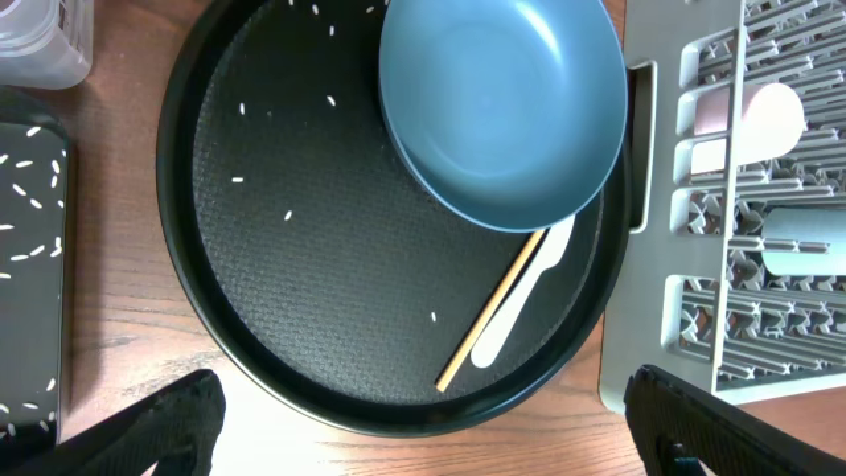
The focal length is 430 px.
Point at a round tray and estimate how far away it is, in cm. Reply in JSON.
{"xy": [339, 277], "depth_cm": 29.1}
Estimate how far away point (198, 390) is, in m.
0.085
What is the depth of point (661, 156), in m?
0.358
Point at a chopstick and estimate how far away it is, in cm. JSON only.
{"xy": [483, 319], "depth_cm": 33.5}
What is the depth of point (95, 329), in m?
0.238
